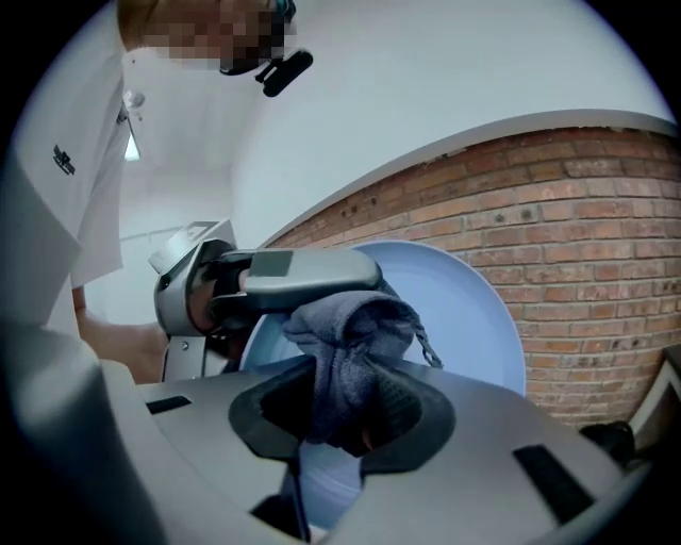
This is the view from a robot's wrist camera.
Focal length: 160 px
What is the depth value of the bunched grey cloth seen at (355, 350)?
9.6cm.

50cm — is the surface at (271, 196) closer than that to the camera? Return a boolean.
False

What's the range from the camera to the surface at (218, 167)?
217.2cm.

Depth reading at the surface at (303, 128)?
72.3cm.

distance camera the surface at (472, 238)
45.1cm.

